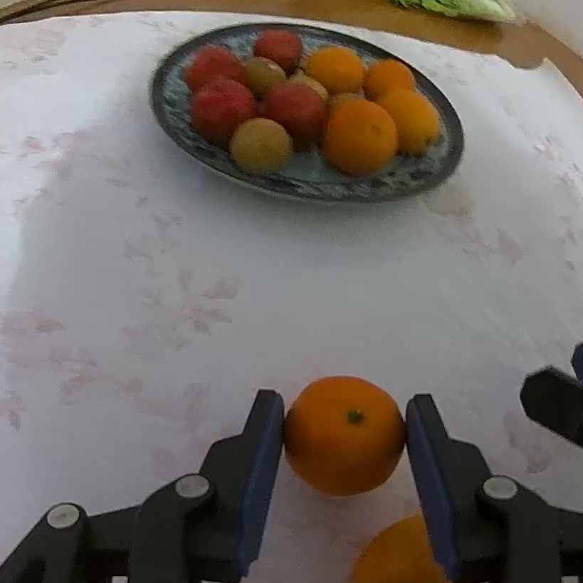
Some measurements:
- greater camera distance (the orange at (344, 430), the blue patterned plate): the blue patterned plate
